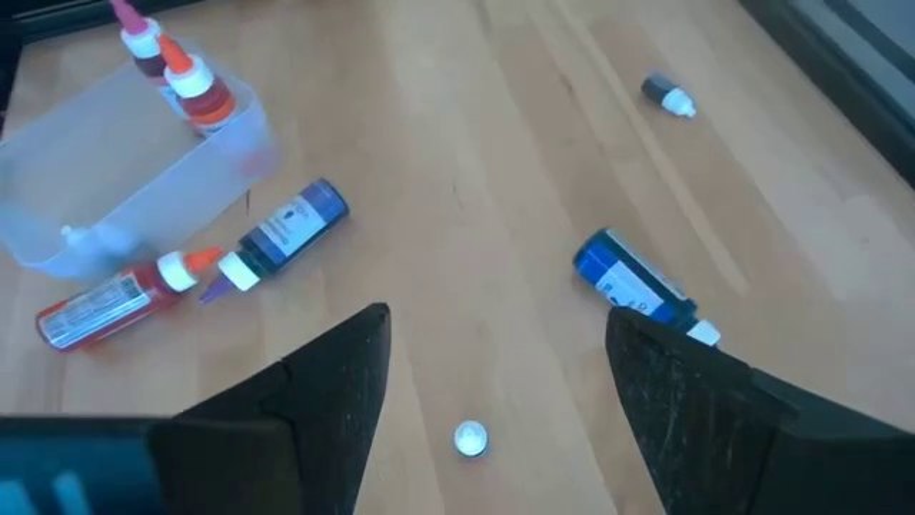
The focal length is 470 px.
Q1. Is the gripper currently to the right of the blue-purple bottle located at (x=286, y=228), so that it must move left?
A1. yes

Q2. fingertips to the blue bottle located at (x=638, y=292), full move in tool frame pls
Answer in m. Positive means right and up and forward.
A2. [0.101, -0.064, 0.163]

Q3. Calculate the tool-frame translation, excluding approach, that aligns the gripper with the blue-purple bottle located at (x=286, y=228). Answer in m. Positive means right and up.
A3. [-0.129, -0.039]

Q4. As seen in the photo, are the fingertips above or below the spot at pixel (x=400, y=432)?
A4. above

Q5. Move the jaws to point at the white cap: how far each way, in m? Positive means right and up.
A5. [-0.003, -0.122]

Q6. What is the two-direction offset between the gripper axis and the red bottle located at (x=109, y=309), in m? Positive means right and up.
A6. [-0.245, -0.087]

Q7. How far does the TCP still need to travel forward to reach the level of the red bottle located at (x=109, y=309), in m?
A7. 0.184

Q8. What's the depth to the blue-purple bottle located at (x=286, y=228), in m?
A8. 0.326

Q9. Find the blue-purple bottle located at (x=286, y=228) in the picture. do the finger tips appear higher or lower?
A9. lower

